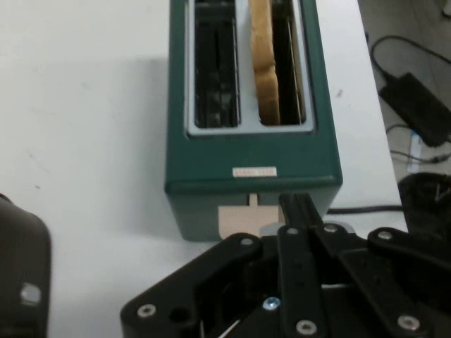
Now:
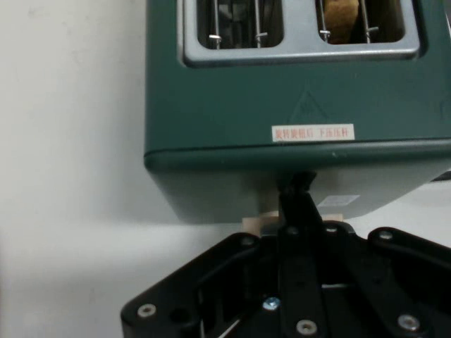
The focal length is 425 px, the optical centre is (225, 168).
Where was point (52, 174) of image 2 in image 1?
[95, 203]
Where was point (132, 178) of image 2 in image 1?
[150, 208]
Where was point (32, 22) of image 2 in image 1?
[85, 95]
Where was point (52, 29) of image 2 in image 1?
[99, 101]
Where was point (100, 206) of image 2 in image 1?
[127, 227]
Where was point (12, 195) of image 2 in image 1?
[66, 217]
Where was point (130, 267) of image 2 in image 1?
[146, 270]
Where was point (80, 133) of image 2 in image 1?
[116, 175]
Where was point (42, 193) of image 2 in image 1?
[87, 217]
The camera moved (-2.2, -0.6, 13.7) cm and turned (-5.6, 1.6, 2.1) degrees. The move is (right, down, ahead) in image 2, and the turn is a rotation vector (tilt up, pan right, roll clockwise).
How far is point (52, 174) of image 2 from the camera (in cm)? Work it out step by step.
In image 1: (95, 203)
Lens distortion: small
With the camera's turn undone = (95, 203) rotated by (5.6, -1.6, -2.1) degrees = (83, 166)
Parallax in x = 83 - 52 = 31 px
Pixels from centre = 83 - 225 = -142 px
Depth = (focal length * move right - pixels from centre * move ahead) / parallax = (425 * (-2.2) - (-142) * 13.7) / 31 = (-935 - (-1945.4)) / 31 = 1010.4 / 31 = 32.6 cm
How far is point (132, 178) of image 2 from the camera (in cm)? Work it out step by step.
In image 1: (150, 208)
Lens distortion: small
With the camera's turn undone = (150, 208) rotated by (5.6, -1.6, -2.1) degrees = (139, 169)
Parallax in y = 169 - 178 = -9 px, too small to triangulate
Depth ~ 32.7 cm
